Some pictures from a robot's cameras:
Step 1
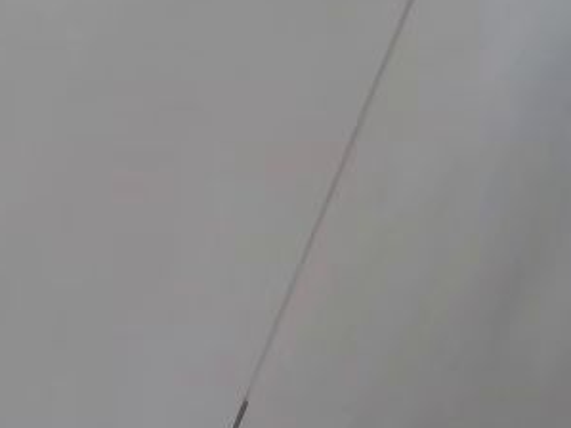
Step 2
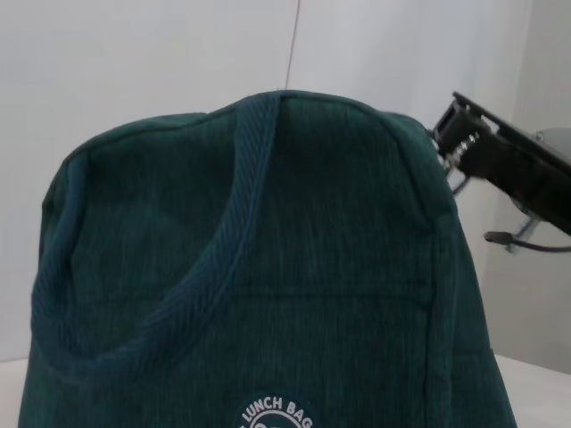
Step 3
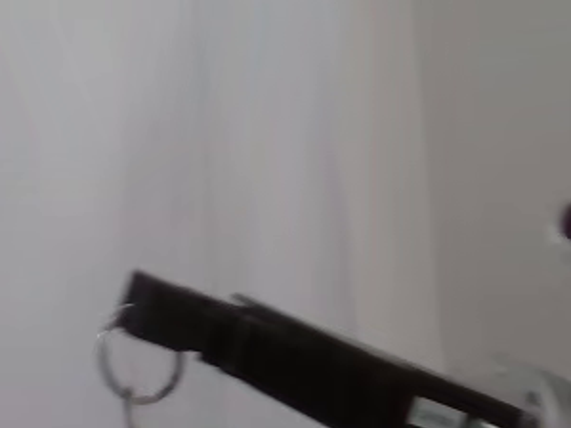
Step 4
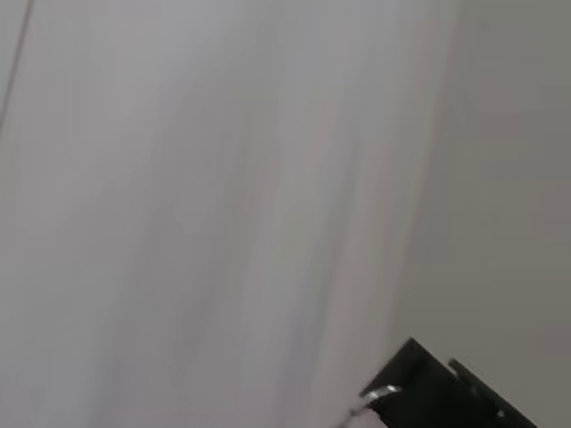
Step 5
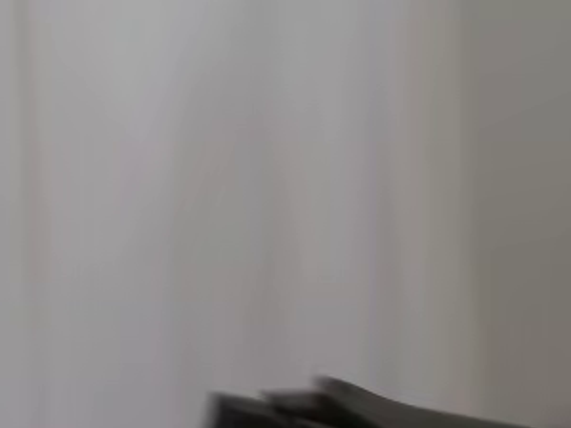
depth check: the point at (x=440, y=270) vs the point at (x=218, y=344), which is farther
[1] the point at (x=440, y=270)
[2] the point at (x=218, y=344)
1
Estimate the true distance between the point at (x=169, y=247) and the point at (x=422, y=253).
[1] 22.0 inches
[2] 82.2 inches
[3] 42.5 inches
1
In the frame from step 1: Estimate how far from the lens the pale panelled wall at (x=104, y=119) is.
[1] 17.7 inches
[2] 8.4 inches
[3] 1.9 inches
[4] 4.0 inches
1
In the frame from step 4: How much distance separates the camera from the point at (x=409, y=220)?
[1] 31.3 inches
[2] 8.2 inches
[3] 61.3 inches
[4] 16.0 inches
3
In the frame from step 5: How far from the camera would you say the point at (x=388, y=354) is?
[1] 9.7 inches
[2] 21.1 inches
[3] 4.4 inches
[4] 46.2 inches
4
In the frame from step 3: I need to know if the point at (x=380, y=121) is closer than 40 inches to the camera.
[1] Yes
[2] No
2
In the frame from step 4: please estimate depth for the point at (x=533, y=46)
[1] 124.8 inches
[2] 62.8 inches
2
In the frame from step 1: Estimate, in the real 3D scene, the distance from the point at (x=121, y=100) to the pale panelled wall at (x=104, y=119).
0.4 inches
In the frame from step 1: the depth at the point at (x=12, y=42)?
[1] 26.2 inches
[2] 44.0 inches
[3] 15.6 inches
3
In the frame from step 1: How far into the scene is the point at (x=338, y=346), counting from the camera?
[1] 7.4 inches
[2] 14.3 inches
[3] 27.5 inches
3
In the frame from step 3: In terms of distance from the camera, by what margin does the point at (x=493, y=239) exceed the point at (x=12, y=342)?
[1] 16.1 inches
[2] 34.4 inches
2
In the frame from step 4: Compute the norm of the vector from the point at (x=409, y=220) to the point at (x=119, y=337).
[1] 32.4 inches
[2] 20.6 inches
1
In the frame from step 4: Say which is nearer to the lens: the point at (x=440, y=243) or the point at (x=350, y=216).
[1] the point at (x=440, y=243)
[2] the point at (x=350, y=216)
2
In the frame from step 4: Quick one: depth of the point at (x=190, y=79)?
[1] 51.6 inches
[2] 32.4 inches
2
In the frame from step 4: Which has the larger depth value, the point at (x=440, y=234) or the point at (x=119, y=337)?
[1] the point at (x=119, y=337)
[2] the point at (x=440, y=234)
2
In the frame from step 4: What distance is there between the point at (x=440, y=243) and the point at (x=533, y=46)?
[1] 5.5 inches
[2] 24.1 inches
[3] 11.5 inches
3
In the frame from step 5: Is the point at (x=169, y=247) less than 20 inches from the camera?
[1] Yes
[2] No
2
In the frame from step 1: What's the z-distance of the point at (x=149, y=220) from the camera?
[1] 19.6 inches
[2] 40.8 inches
1
